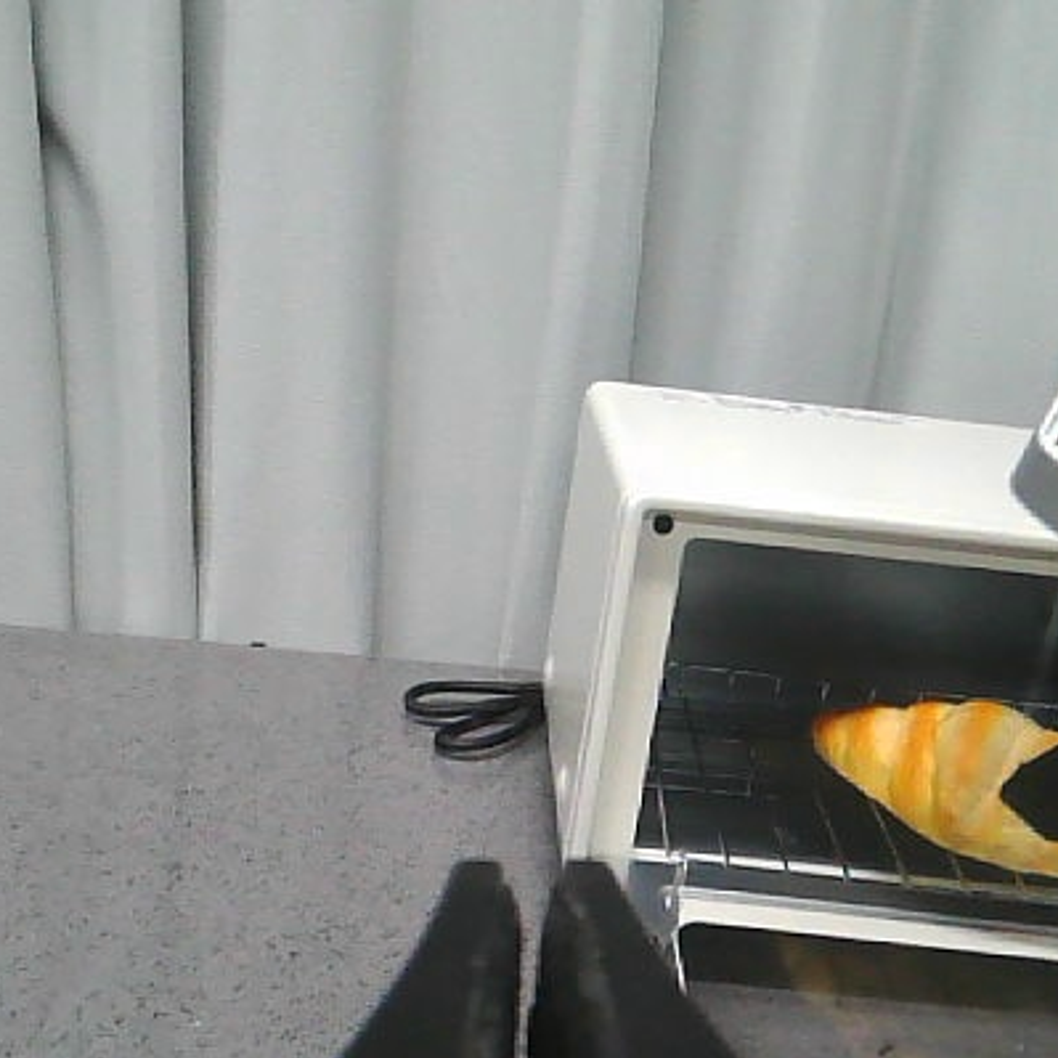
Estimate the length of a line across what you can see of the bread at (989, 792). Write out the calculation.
Physical size ≈ 5.9 cm
Opposite edges: (969, 854), (1017, 710)
Apparent size = sqrt((1017 - 969)^2 + (854 - 710)^2) = 152 px
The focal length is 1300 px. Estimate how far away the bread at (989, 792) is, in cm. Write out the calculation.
Depth = focal length * physical size / apparent size = 1300 * 5.9 / 152 = 50.5 cm
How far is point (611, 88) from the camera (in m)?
0.69
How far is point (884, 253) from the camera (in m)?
0.76
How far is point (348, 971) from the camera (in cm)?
51.4
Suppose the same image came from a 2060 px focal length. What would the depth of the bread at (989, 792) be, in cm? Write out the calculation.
Depth = focal length * physical size / apparent size = 2060 * 5.9 / 152 = 80.0 cm
